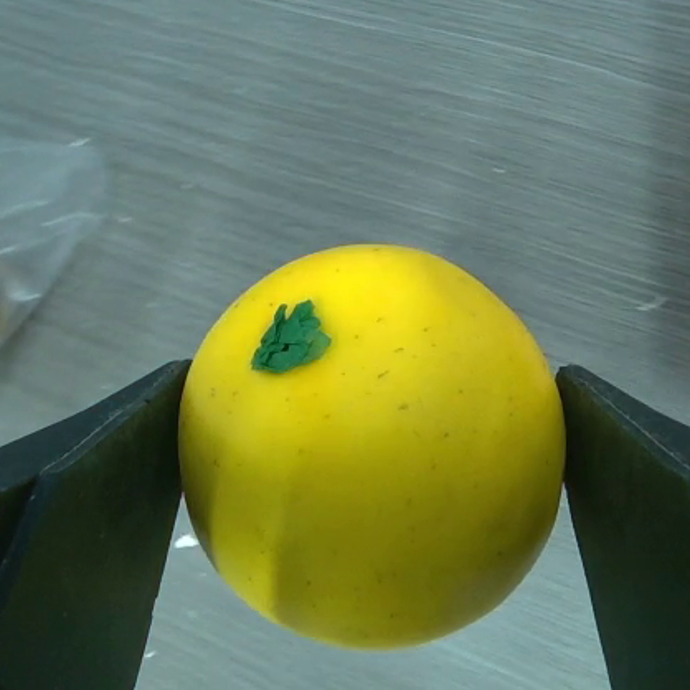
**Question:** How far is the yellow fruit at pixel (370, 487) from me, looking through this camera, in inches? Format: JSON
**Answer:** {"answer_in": 4.0}

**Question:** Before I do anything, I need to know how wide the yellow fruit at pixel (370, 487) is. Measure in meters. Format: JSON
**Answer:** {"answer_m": 0.071}

